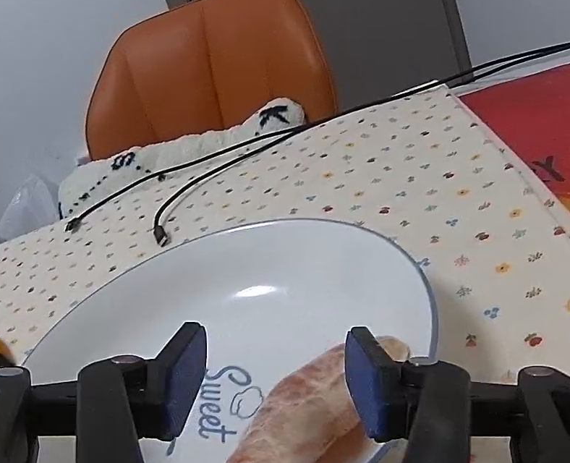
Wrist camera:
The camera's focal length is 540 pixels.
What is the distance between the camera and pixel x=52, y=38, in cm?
Close to 159.6 centimetres.
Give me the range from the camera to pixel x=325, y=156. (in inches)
It's 18.1 inches away.
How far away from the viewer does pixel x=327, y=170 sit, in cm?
Looks like 43.9 centimetres.
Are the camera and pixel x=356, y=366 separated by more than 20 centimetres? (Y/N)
N
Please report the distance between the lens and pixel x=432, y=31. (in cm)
Pixel x=432, y=31 sits about 166.6 centimetres away.
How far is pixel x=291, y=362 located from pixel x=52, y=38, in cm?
They're about 170.0 centimetres apart.
